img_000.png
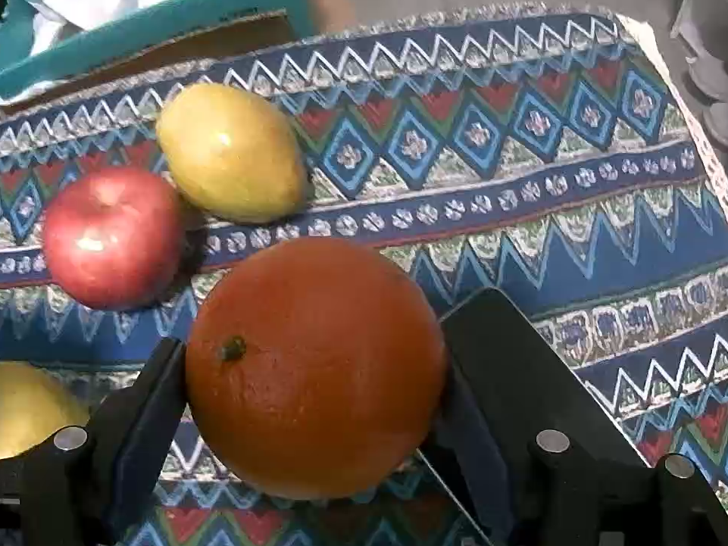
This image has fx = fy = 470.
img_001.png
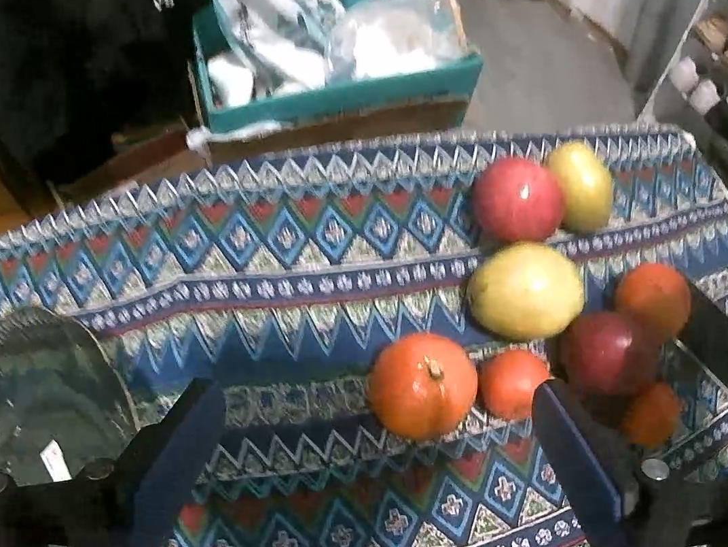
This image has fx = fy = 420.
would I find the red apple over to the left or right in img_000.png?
left

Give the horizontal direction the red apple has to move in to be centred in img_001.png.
left

